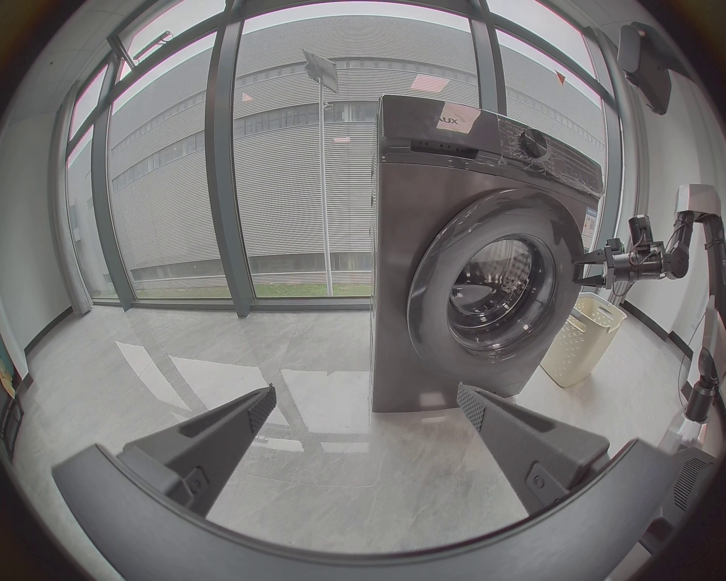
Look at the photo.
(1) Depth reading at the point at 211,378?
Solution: ~689 millimetres
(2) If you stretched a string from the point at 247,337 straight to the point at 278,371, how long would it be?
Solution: ~338 millimetres
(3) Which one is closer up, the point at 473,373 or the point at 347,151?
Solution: the point at 473,373
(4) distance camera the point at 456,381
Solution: ~520 millimetres
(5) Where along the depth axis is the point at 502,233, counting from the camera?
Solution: ~325 millimetres
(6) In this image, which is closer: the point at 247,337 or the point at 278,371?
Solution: the point at 278,371
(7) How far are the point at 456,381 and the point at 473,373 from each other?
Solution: ~57 millimetres
